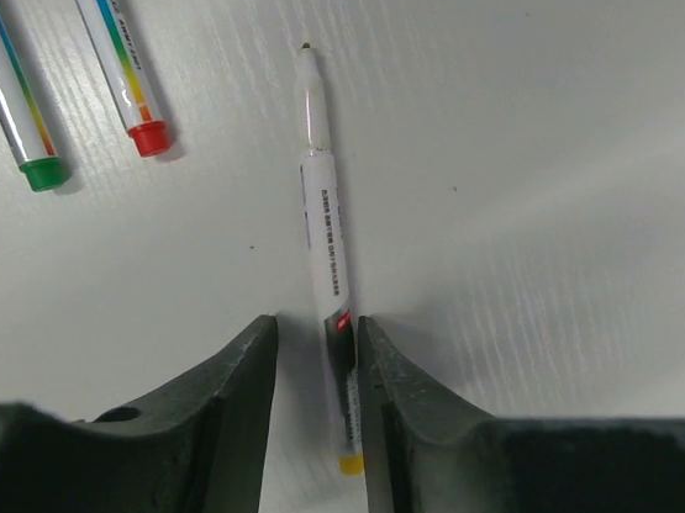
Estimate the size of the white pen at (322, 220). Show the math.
Physical size ≈ 13.3 cm
Opposite edges: (303, 46), (352, 474)
Apparent size = √((352 − 303)² + (474 − 46)²) = 431 px
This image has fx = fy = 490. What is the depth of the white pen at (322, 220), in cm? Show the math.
Distance from the camera = focal length × physical size / apparent size = 490 × 13.3 / 431 = 15.1 cm
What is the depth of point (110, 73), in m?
0.131
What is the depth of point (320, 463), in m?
0.160
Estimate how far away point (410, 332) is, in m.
0.152
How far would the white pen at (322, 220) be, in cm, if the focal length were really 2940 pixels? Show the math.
Distance from the camera = focal length × physical size / apparent size = 2940 × 13.3 / 431 = 90.7 cm
